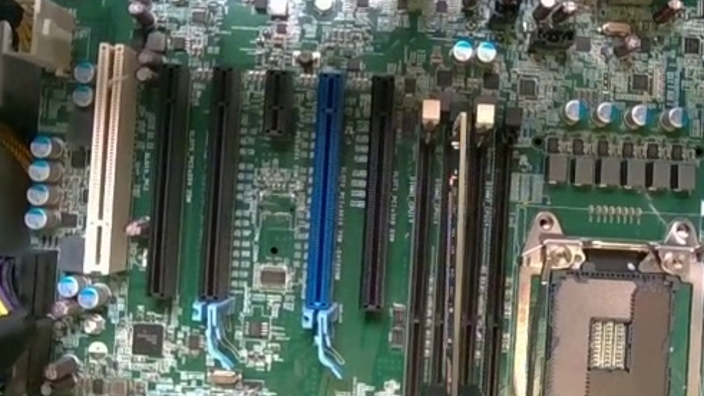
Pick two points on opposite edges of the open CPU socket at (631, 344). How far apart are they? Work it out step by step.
Real span ≈ 7.6 cm
Edges: (515, 339), (701, 347)
Span in the image = √((701 - 515)² + (347 - 339)²) = 186 px
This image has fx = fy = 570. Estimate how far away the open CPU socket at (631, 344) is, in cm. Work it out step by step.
Depth = focal length · real span / span in the image = 570 · 7.6 / 186 = 23.3 cm
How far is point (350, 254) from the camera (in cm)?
22.3
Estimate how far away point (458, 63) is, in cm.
22.6
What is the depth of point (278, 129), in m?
0.22
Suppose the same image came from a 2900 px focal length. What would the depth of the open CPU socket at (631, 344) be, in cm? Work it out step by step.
Depth = focal length · real span / span in the image = 2900 · 7.6 / 186 = 118.5 cm
